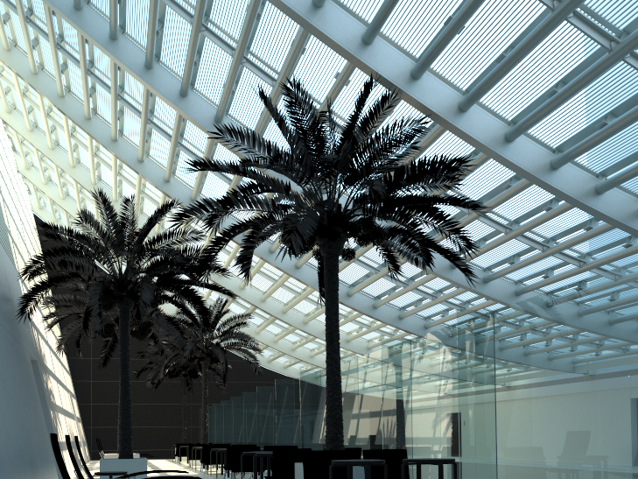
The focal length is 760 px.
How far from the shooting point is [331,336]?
41.1 feet

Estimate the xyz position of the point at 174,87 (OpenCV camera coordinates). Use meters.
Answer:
(-3.32, -3.40, 18.83)

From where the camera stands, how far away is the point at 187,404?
41.1m

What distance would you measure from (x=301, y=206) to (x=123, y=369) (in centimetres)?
782

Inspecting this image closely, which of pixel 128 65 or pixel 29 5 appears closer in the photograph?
pixel 128 65

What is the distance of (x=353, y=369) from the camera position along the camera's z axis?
14891 millimetres

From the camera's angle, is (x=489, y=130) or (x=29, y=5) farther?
(x=29, y=5)

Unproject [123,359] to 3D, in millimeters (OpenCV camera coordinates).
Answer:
(-4414, 2673, 17146)

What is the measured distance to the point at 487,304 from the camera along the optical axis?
840 inches

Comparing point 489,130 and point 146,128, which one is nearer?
point 489,130

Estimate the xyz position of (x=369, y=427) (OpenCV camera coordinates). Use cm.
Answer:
(95, 349, 1398)

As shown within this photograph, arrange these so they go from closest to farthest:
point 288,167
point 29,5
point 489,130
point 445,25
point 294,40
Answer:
point 288,167, point 445,25, point 489,130, point 294,40, point 29,5

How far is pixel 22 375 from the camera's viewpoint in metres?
15.6

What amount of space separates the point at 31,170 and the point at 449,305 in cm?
2162

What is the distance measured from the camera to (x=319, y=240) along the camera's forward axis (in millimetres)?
12938

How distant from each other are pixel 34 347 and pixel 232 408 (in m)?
9.30

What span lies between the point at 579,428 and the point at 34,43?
20.0 m

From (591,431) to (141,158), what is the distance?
19069 mm

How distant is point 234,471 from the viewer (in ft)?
56.7

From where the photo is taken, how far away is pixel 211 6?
1586 cm

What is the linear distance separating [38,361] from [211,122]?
814 centimetres

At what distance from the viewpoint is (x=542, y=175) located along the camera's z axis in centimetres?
1367

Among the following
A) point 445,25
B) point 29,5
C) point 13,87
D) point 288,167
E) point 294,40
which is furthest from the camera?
point 13,87
